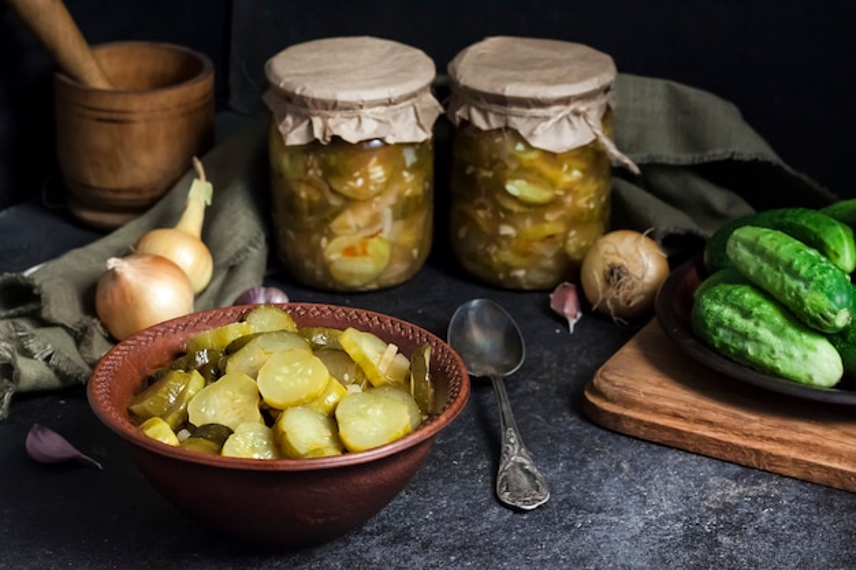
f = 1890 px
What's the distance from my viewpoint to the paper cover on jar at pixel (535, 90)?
About 102.2 centimetres

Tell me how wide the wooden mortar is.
About 9.5 centimetres

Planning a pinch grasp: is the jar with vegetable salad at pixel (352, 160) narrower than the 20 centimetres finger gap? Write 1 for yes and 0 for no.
1

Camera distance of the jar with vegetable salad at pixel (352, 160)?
About 103.1 centimetres

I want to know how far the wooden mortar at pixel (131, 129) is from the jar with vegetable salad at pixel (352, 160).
About 14.5 centimetres

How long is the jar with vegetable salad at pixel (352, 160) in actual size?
About 13.9 centimetres

